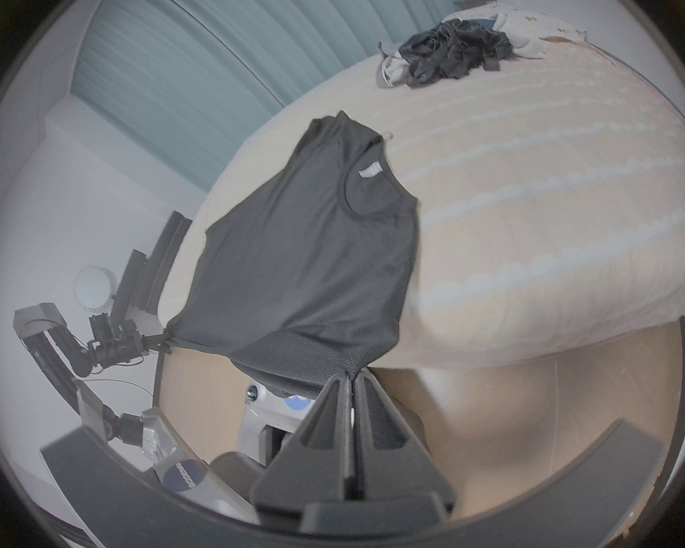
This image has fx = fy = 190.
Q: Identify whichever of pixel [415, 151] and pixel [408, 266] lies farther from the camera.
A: pixel [415, 151]
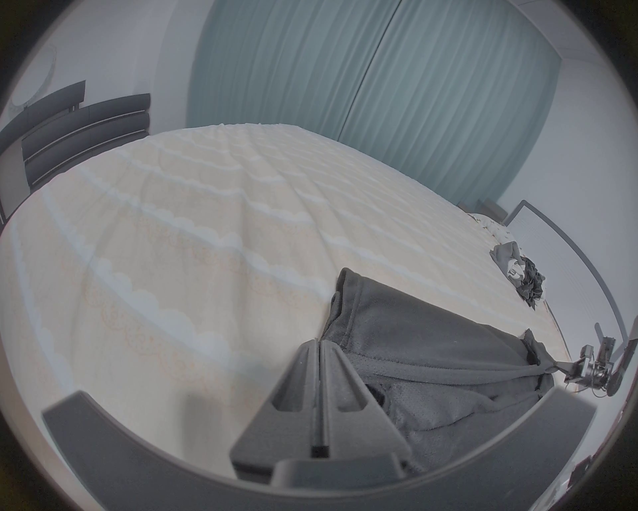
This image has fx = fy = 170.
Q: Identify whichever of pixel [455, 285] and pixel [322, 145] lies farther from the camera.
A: pixel [322, 145]
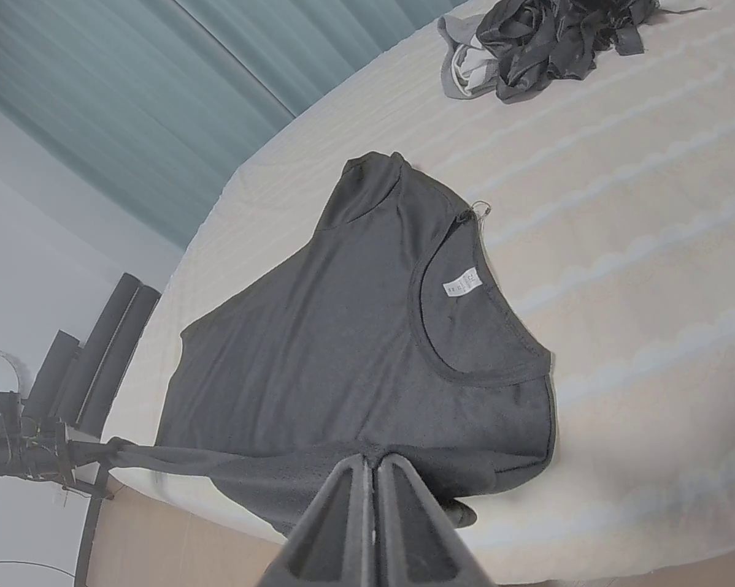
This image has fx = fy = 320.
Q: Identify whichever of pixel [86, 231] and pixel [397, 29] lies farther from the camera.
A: pixel [86, 231]
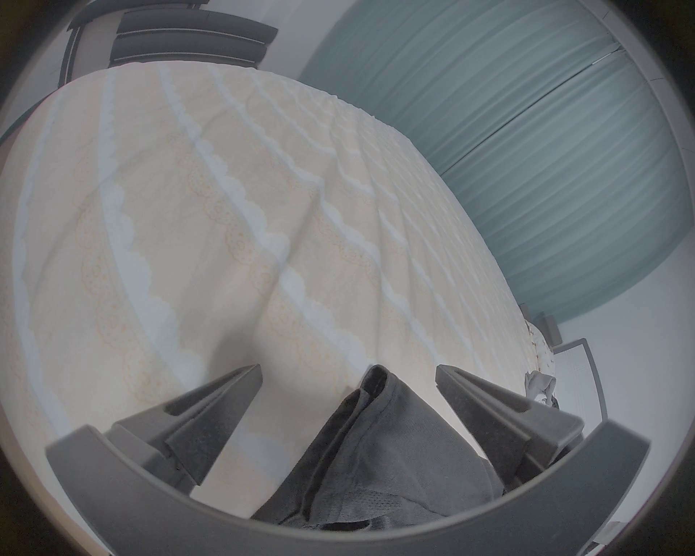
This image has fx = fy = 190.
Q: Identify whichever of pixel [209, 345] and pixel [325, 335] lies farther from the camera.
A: pixel [325, 335]
